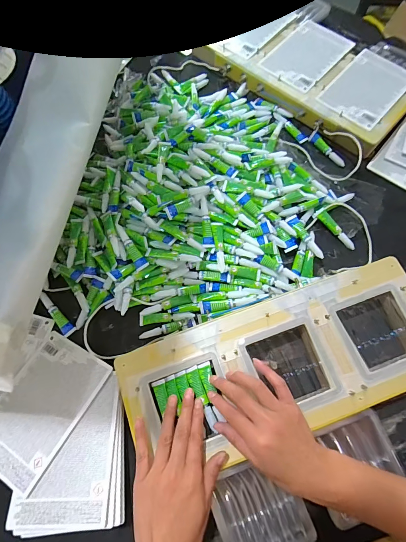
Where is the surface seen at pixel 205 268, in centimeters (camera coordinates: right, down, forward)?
(0.3, -0.4, 46.5)

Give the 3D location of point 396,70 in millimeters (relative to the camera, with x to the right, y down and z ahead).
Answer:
(364, -377, 572)

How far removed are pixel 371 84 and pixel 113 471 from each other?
74.7 centimetres

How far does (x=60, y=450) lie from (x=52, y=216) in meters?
0.29

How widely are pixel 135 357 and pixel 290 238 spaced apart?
0.972ft

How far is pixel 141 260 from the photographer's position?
0.45m

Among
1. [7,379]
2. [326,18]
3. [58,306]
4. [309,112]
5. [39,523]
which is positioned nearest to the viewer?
[7,379]

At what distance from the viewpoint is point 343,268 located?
1.515ft

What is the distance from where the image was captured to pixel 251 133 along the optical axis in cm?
55.6

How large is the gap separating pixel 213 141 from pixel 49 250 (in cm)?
31.9

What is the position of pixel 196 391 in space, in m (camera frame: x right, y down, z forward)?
(-0.008, 0.154, 0.388)

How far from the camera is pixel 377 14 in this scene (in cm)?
182.1

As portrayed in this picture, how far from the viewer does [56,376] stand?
0.42 meters

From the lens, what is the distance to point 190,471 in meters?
0.33

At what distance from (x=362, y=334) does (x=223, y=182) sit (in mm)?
308

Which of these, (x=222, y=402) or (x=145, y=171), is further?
(x=145, y=171)

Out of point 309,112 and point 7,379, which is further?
point 309,112

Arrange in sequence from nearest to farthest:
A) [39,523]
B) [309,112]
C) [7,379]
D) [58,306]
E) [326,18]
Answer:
[7,379] < [39,523] < [58,306] < [309,112] < [326,18]

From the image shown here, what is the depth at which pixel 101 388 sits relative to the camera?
0.41 meters

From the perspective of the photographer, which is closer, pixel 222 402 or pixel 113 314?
pixel 222 402

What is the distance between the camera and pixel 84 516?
1.124ft

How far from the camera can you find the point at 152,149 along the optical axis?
0.50 meters

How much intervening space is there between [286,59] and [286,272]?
427 millimetres
